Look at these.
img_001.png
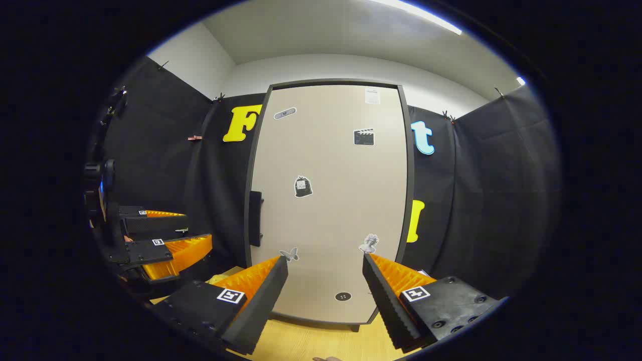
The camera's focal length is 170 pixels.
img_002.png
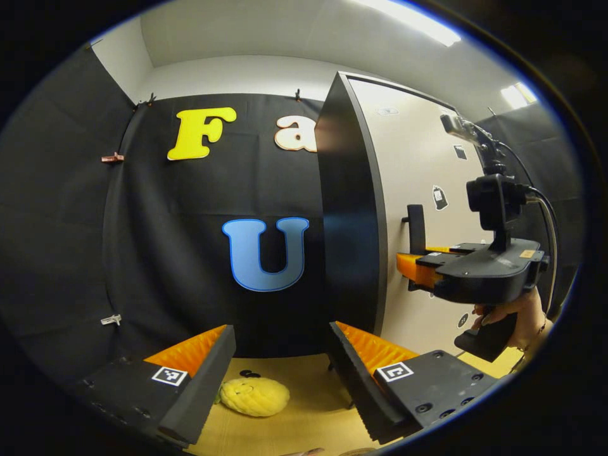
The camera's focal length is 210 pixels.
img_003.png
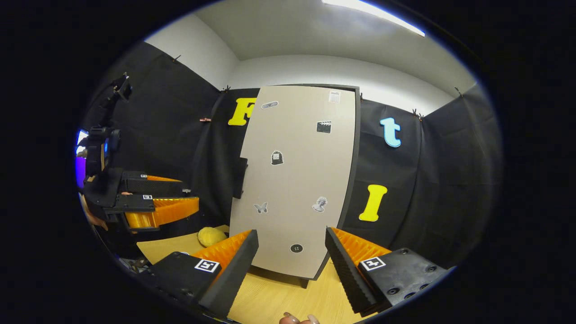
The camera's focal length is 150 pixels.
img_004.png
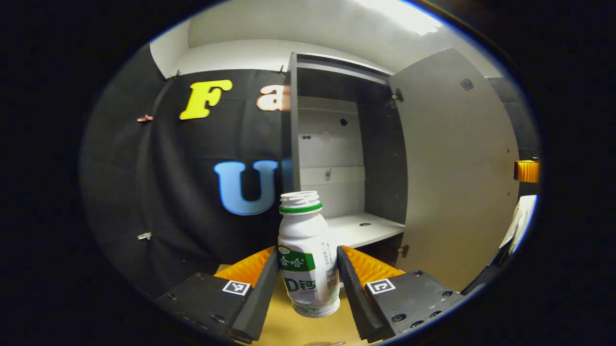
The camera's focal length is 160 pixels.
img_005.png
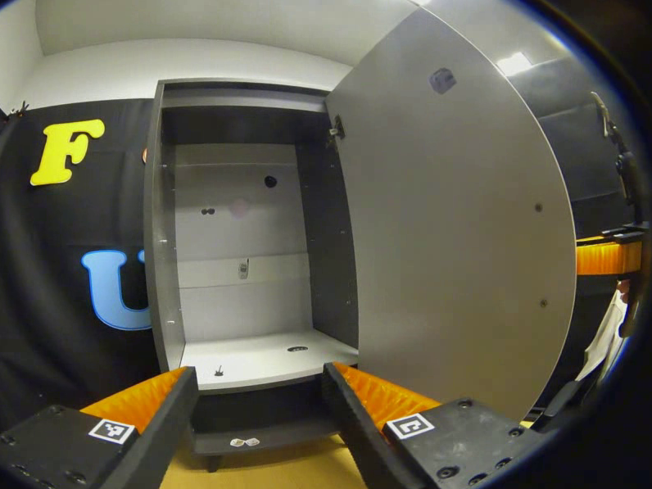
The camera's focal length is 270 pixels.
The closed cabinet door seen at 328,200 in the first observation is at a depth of 13.1 in.
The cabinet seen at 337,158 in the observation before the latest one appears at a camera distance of 26.1 in.
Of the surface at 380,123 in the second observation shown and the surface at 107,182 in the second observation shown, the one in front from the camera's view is the surface at 380,123 in the second observation shown.
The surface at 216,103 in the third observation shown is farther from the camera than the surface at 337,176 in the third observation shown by 31.4 in.
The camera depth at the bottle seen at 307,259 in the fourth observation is 3.9 in.
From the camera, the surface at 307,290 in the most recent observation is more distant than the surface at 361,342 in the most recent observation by 10.3 in.
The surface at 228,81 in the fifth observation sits 16.4 in from the camera.
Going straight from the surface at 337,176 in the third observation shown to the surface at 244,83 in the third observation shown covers 67.9 in.
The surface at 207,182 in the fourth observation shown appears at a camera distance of 25.6 in.
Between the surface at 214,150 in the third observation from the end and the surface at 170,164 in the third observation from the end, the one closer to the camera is the surface at 170,164 in the third observation from the end.
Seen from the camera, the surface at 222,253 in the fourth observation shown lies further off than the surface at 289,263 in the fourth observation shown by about 21.7 in.
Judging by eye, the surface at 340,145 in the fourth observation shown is 26.2 in from the camera.
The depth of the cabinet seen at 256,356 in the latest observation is 20.0 in.
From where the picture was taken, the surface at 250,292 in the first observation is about 2.8 in away.
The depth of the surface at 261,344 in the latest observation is 23.4 in.
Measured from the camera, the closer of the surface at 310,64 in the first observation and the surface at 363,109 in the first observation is the surface at 363,109 in the first observation.
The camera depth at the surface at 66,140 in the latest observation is 21.2 in.
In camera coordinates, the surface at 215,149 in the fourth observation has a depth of 26.4 in.
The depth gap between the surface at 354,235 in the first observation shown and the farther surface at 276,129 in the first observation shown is 2.4 in.
